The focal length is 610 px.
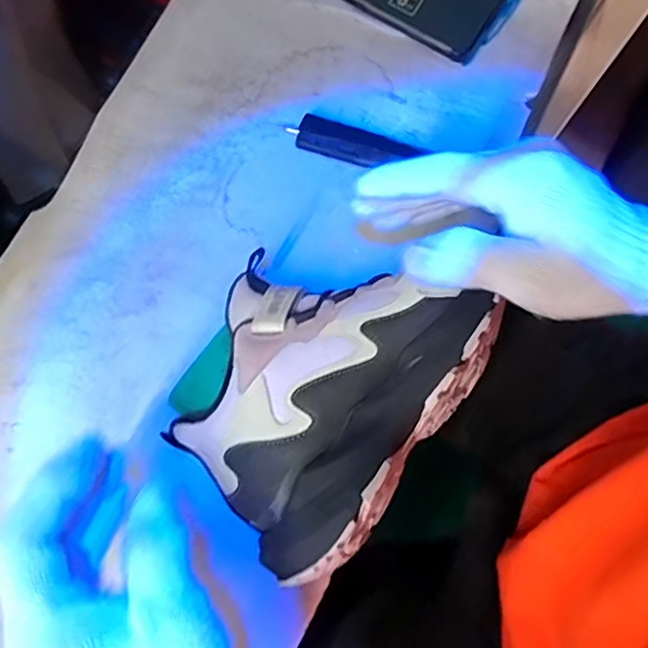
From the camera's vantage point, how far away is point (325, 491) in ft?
1.098

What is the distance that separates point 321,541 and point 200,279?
199 millimetres

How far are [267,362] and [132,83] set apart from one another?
0.258 metres

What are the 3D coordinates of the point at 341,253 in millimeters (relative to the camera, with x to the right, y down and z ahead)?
(12, -51, 434)

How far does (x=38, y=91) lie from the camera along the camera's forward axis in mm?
397

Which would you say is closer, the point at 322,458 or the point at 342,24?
the point at 322,458

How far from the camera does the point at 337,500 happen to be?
331 millimetres

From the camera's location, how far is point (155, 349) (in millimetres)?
428

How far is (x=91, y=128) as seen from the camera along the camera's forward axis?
45.5cm

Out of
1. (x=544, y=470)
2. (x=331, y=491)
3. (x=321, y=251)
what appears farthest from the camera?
(x=544, y=470)

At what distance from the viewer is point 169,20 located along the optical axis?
1.512 feet

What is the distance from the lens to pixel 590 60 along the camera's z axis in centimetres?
57.9

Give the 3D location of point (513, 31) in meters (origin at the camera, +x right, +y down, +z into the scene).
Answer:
(0.151, -0.233, 0.462)

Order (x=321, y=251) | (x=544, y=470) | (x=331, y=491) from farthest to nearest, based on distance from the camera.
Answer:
(x=544, y=470), (x=321, y=251), (x=331, y=491)

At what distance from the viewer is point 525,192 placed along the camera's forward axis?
0.953 ft

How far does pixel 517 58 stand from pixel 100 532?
0.436 m

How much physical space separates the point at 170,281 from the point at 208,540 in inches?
6.77

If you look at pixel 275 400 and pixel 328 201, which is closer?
pixel 275 400

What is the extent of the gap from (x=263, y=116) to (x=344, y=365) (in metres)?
0.219

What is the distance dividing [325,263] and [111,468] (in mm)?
189

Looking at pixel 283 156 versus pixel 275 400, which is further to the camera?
pixel 283 156

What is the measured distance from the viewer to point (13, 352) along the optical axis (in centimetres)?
42.5

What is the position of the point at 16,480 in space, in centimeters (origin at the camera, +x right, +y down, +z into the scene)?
(-19.8, 9.9, 41.4)
